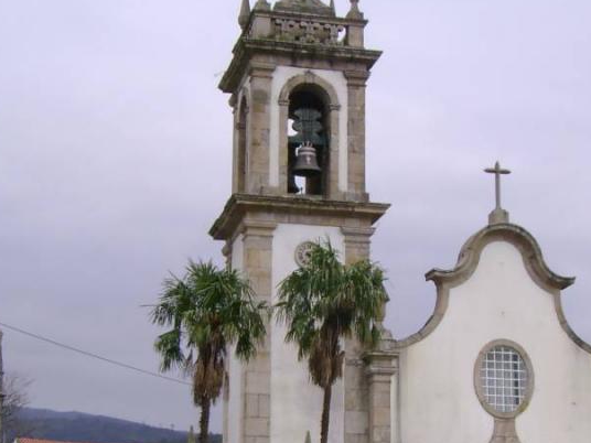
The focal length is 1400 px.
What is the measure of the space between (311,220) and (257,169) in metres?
1.82

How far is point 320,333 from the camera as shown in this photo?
30.8 metres

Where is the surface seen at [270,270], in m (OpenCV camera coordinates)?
(-0.58, 1.16, 33.11)

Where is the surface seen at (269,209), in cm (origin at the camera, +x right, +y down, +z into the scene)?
(-61, -27, 3331)

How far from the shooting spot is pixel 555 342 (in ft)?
111

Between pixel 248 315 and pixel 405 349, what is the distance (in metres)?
4.32

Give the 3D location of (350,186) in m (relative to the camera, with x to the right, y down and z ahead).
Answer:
(1.33, -0.84, 34.21)

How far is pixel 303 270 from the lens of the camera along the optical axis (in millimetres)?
31161

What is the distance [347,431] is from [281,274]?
4.01m

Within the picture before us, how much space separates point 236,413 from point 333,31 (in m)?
10.0

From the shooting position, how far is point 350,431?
106ft

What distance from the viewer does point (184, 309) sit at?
100.0 ft

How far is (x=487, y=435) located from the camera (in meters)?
32.8

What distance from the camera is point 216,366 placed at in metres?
30.1

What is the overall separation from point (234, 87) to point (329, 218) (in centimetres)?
498

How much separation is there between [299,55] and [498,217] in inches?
250

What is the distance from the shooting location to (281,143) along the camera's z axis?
1347 inches

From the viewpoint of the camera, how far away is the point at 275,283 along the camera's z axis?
108ft
